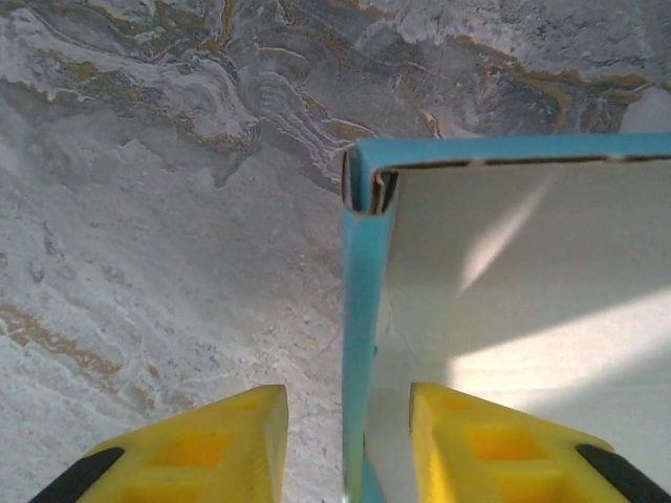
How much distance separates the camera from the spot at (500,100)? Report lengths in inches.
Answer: about 4.9 in
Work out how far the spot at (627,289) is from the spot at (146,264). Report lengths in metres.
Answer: about 0.147 m
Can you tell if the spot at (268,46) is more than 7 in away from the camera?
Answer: no
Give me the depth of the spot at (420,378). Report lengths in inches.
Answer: about 5.1 in
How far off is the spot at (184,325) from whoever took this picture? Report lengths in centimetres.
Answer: about 12.8 cm
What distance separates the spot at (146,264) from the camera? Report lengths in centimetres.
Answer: about 12.7 cm
